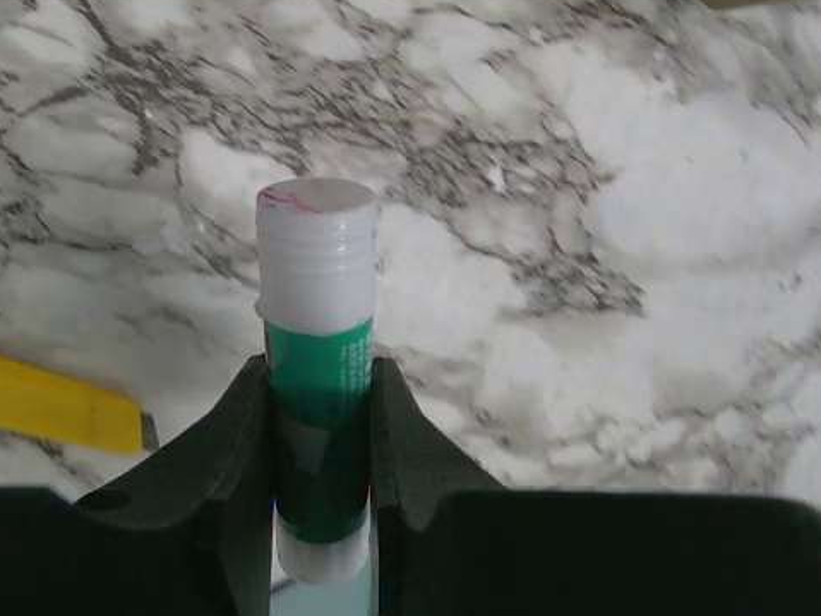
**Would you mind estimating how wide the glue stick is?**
0.018 m

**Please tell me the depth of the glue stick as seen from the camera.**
0.105 m

